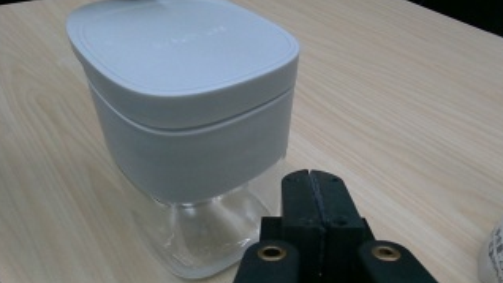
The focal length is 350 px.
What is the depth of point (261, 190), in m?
0.233
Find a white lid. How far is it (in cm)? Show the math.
Pixel: (187, 60)
Endpoints: (88, 72), (296, 41)
Apparent size = √((296 - 88)² + (72 - 41)²) = 210 px
Physical size ≈ 7.6 cm
Distance from the camera = focal length · physical size / apparent size = 350 · 7.6 / 210 = 12.7 cm
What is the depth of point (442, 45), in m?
0.435
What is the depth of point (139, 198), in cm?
21.8
